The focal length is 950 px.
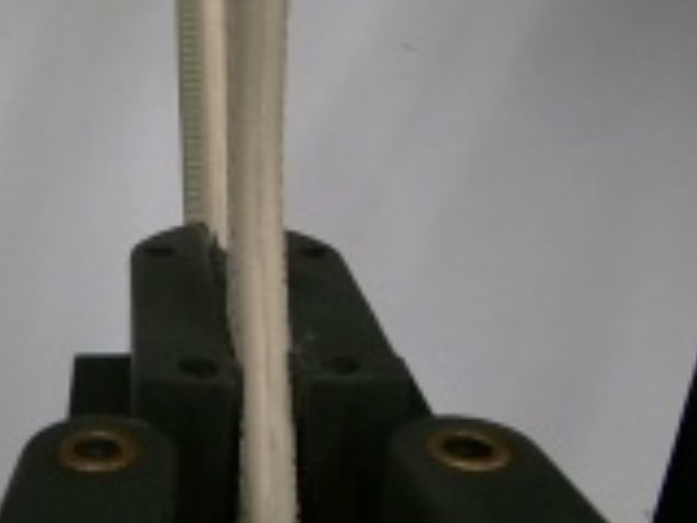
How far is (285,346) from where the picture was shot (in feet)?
0.290

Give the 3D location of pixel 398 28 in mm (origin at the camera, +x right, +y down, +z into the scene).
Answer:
(16, -81, 343)

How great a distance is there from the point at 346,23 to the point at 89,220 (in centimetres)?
12.1

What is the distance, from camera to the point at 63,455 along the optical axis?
0.240 ft

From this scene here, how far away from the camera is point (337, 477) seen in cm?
8.7

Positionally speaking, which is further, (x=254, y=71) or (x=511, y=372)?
(x=511, y=372)

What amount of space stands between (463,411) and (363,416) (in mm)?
192

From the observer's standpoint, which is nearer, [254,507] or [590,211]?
[254,507]

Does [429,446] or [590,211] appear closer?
[429,446]

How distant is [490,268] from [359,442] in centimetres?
21.8

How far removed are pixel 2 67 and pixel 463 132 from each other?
15.2 cm

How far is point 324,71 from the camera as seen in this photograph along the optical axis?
0.324m

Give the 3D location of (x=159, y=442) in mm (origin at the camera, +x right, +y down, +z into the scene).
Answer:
(-16, 15, 77)

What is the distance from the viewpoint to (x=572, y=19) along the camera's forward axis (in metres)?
0.367

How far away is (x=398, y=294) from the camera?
0.945 feet

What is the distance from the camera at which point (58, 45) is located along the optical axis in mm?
301

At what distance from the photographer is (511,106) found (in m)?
0.338
